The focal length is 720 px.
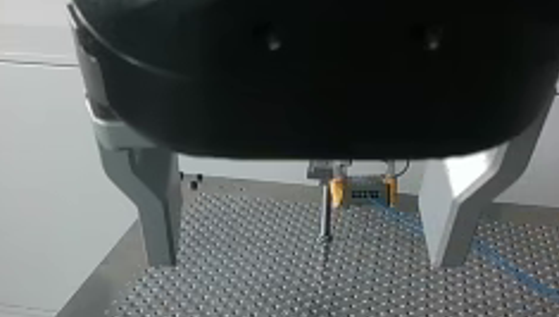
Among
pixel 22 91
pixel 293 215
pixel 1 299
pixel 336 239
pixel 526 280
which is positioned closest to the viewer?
pixel 526 280

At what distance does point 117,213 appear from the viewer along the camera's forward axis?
172.5 cm

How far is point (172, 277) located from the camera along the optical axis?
2.678ft

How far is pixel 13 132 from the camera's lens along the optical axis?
1681mm

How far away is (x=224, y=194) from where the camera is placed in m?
1.026

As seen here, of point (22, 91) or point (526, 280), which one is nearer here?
point (526, 280)

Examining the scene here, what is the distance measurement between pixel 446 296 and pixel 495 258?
8.7 centimetres

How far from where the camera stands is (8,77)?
162.2cm

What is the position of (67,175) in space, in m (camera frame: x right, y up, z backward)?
(-0.503, -0.039, -1.703)

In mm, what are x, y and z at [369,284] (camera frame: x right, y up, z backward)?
(102, -142, -812)

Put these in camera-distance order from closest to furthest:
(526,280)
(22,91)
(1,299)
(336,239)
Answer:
1. (526,280)
2. (336,239)
3. (22,91)
4. (1,299)

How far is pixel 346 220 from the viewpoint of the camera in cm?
95.9

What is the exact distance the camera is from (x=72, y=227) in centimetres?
176.6

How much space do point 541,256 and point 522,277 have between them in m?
0.076

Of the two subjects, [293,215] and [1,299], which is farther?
[1,299]

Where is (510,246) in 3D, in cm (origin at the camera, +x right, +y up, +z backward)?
(28.5, -10.9, -90.2)

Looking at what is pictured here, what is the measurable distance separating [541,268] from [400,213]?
199 millimetres

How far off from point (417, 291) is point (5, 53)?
1.175 metres

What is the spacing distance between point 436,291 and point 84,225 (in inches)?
45.70

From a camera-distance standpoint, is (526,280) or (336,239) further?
(336,239)

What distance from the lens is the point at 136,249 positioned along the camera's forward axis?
872 mm

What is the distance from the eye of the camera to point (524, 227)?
3.110 ft

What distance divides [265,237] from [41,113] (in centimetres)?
92.3
